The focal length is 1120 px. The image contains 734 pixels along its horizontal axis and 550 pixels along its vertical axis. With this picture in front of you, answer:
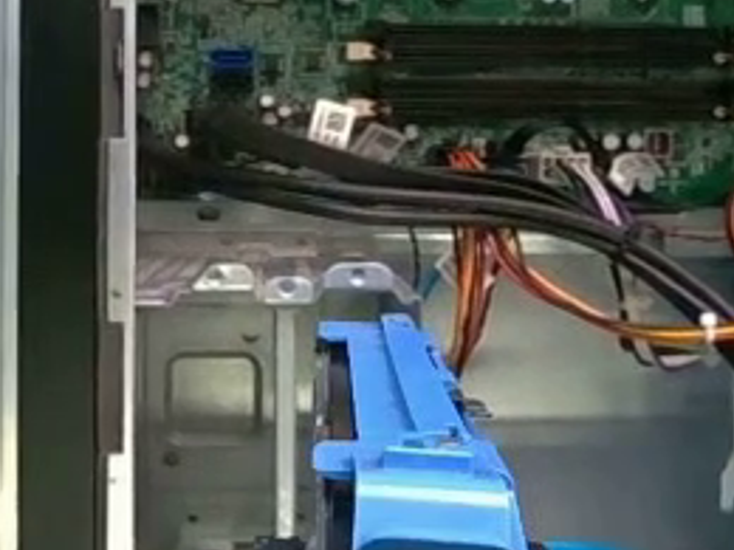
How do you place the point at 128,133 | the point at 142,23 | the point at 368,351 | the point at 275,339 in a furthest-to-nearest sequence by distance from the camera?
the point at 275,339, the point at 142,23, the point at 128,133, the point at 368,351

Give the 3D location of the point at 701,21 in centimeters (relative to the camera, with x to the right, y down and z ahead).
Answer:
(12.9, -9.8, 42.5)

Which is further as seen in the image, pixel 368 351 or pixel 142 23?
pixel 142 23

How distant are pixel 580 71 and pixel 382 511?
33.0cm

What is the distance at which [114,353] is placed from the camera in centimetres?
27.0

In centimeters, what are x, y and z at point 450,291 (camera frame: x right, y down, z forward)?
(2.8, 0.5, 38.1)

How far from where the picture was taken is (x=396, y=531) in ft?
0.374

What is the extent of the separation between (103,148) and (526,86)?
0.202 meters

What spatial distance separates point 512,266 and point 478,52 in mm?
95

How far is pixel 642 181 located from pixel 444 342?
102 millimetres

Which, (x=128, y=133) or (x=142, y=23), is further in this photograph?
(x=142, y=23)

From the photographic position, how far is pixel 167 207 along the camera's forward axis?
41.7cm

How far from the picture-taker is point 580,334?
0.451 m

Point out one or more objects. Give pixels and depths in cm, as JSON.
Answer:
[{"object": "blue carrier", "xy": [410, 511], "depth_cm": 11.7}]

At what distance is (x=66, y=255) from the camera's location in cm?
26.3

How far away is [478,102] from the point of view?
41.7 centimetres

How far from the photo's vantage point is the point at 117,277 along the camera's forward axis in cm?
26.9

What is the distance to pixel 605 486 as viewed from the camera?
457mm
